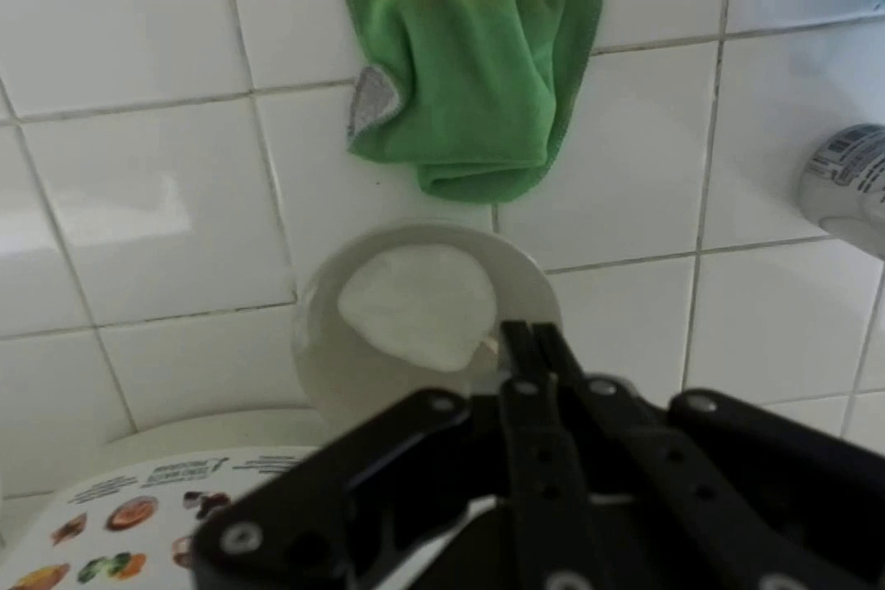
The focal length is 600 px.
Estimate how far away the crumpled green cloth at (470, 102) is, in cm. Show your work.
Actual size ≈ 10.5 cm
Opposite edges: (353, 102), (574, 102)
Size in the image = 574 - 353 = 221 px
Depth = focal length · actual size / size in the image = 600 · 10.5 / 221 = 28.5 cm
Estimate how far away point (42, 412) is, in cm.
35.6
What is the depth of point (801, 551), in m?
0.075
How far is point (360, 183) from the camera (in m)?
0.305
